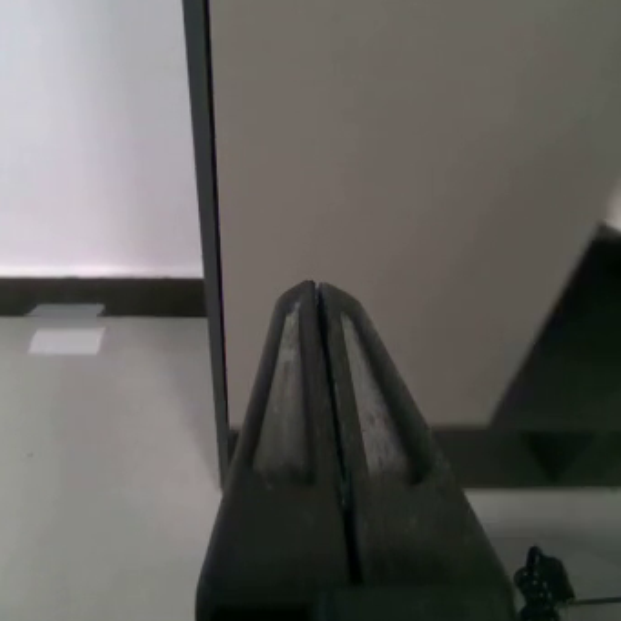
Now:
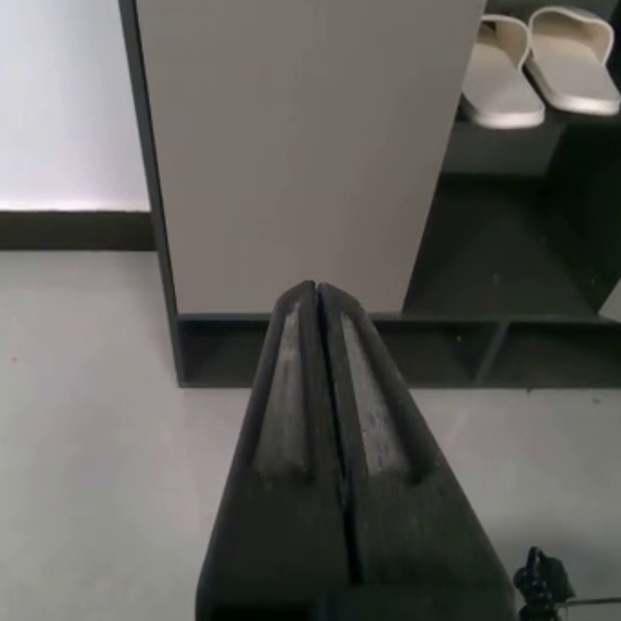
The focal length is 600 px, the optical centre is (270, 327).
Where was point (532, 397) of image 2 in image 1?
[620, 499]
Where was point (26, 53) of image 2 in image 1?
[52, 114]
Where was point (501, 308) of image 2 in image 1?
[601, 416]
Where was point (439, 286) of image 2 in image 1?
[528, 388]
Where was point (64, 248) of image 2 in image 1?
[89, 315]
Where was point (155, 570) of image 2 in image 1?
out of view
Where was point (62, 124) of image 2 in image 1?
[91, 189]
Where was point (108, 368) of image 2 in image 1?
[142, 464]
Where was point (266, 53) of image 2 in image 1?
[370, 166]
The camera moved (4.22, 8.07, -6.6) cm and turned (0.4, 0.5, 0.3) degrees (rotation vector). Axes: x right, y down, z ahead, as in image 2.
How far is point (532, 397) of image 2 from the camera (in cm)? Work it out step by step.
Same point in image 1: (620, 499)
Lens distortion: small
Without the rotation = (620, 499) rotated by (-0.4, -0.5, -0.3) degrees = (615, 501)
Parallax in y = 501 − 397 = 104 px
Pixels from centre = 501 − 327 = 174 px
Depth = (focal length × move down − pixels from centre × move ahead) ÷ parallax = (600 × 8.07 − 174 × (-6.6)) ÷ 104 = (4842 − (-1148.4)) ÷ 104 = 5990.4 ÷ 104 = 57.6 cm
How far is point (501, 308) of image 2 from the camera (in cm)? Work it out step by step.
Same point in image 1: (601, 416)
Lens distortion: small
Without the rotation = (601, 416) rotated by (-0.4, -0.5, -0.3) degrees = (595, 418)
Parallax in y = 418 − 308 = 110 px
Pixels from centre = 418 − 327 = 91 px
Depth = (focal length × move down − pixels from centre × move ahead) ÷ parallax = (600 × 8.07 − 91 × (-6.6)) ÷ 110 = (4842 − (-600.6)) ÷ 110 = 5442.6 ÷ 110 = 49.5 cm
